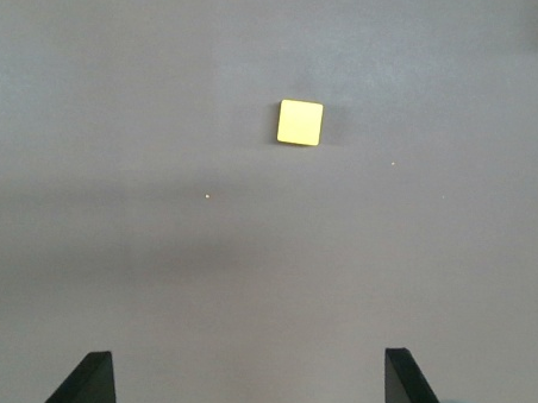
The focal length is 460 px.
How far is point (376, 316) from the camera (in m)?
0.636
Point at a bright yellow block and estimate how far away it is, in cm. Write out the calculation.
Location: (299, 124)
Opposite edges: (297, 144), (302, 101)
Size in pixels = √((302 − 297)² + (144 − 101)²) = 43 px
Physical size ≈ 5.1 cm
Distance = focal length × physical size ÷ size in pixels = 460 × 5.1 ÷ 43 = 54.6 cm
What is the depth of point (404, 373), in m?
0.131
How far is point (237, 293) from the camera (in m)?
0.630
